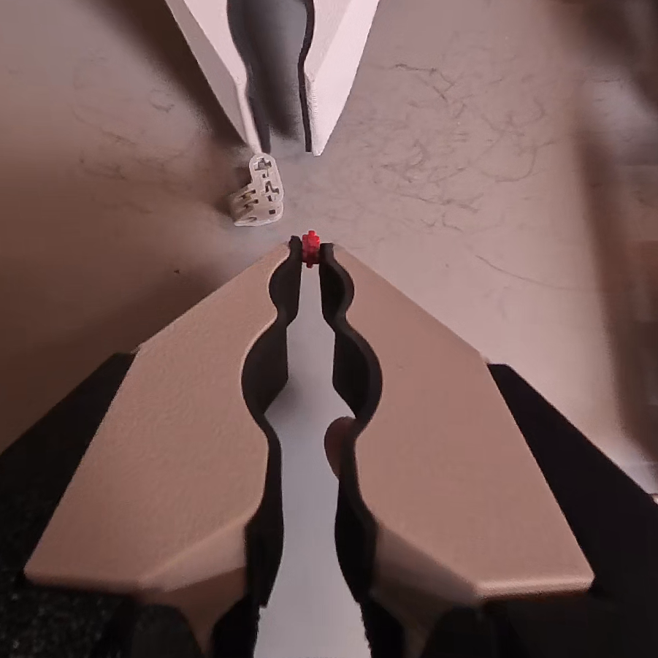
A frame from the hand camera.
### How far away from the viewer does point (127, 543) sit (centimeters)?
Looking through the camera, point (127, 543) is about 6.8 cm away.

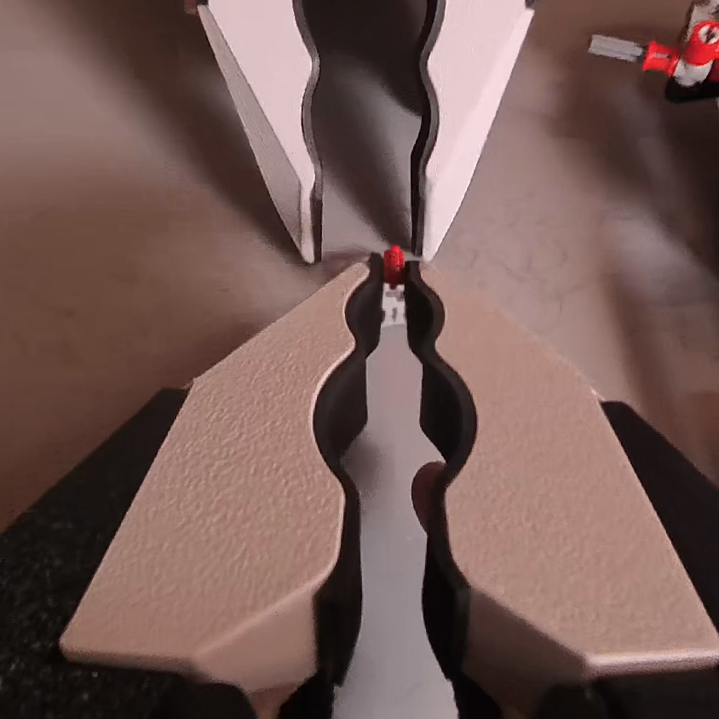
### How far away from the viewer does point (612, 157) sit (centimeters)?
Looking through the camera, point (612, 157) is about 20.3 cm away.

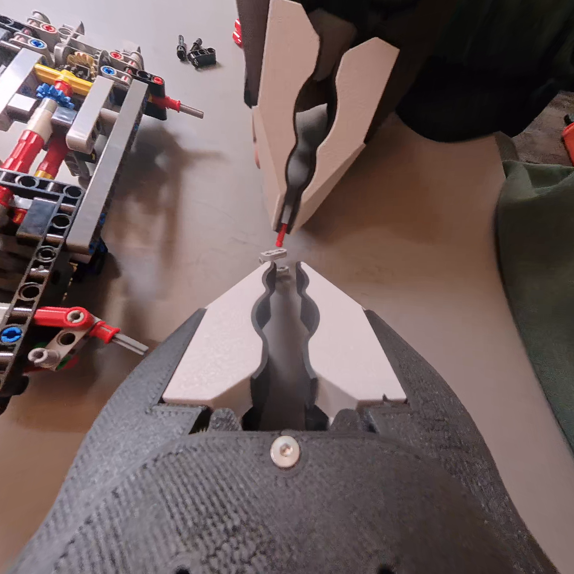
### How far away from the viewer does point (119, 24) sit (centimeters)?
Looking through the camera, point (119, 24) is about 20.9 cm away.

